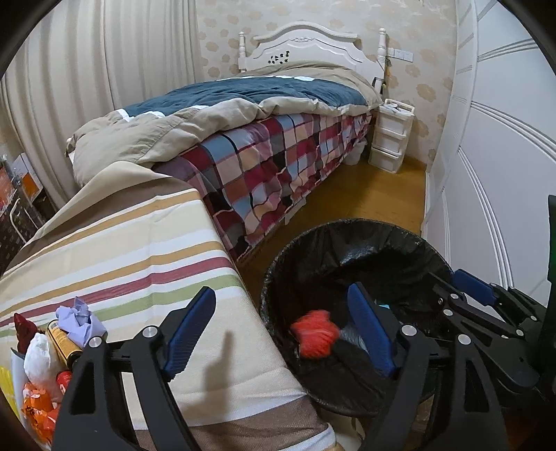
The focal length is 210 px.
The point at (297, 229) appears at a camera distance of 110 cm.
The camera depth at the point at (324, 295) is 32 cm.
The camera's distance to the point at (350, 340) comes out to 28 cm.
